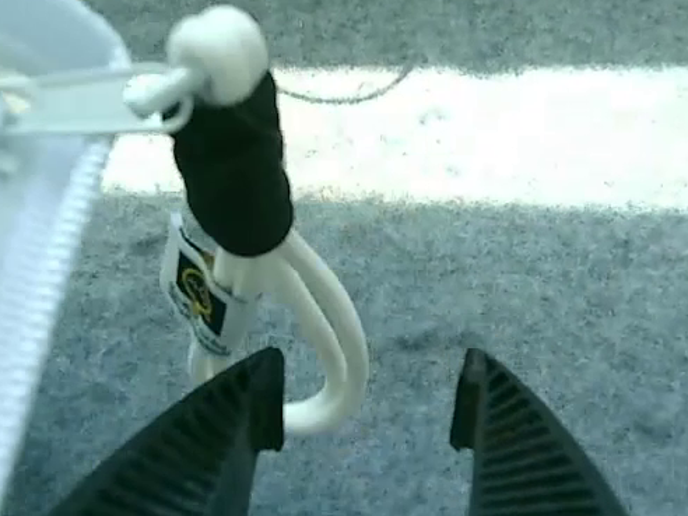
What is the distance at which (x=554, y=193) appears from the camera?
0.261 m

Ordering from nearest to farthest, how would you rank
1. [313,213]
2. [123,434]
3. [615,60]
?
[123,434] < [313,213] < [615,60]

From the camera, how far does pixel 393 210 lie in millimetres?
256

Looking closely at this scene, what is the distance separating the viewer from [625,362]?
0.795ft

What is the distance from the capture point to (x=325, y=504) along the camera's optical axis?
8.78 inches

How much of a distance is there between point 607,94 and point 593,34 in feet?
0.101

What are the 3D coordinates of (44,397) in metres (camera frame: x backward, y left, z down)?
(-0.228, 0.109, 0.051)

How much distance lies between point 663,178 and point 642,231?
0.027 metres

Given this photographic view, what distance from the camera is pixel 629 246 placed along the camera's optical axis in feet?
0.840

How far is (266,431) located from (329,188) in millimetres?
154

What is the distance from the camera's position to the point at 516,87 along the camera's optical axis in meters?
0.275

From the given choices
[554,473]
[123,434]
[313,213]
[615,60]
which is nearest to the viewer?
[554,473]

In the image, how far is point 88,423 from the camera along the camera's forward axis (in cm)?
22.6

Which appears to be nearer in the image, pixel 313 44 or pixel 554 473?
pixel 554 473

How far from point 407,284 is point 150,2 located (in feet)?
0.558

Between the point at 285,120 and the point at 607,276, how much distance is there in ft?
0.475

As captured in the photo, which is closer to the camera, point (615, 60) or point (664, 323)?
point (664, 323)

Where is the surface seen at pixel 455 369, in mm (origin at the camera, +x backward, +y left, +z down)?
(-239, -42, 42)

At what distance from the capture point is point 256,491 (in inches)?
8.77

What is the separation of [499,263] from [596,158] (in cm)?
6.4

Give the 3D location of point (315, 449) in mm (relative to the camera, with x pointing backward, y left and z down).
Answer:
(-228, 10, 69)

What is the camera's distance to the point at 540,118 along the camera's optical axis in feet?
0.889

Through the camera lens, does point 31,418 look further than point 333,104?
No
